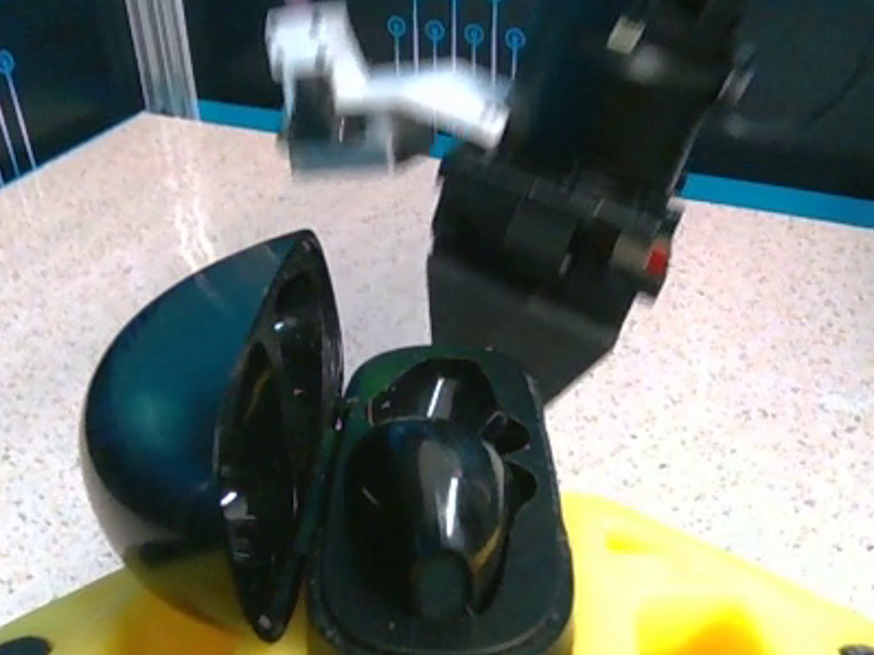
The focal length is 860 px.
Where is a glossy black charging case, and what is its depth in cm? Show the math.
Pixel: (397, 496)
Edges: (117, 340), (566, 625)
Size in the image = √((566 - 117)² + (625 - 340)²) = 532 px
Actual size ≈ 3.9 cm
Distance from the camera = focal length × actual size / size in the image = 860 × 3.9 / 532 = 6.3 cm
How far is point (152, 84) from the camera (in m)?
0.861
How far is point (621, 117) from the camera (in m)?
0.228
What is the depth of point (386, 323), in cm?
51.8
